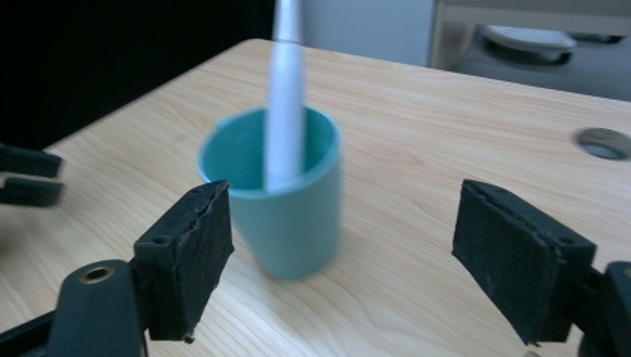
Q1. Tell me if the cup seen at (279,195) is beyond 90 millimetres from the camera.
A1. Yes

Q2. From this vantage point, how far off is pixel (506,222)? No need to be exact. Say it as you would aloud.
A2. Seventy-four millimetres

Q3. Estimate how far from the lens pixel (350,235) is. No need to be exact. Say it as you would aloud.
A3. Two hundred sixty millimetres

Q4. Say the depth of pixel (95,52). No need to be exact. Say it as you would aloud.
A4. Nine hundred thirty-four millimetres

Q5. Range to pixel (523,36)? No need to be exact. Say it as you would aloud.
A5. One thousand five hundred fifty-six millimetres

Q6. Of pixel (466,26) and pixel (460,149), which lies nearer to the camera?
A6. Pixel (460,149)

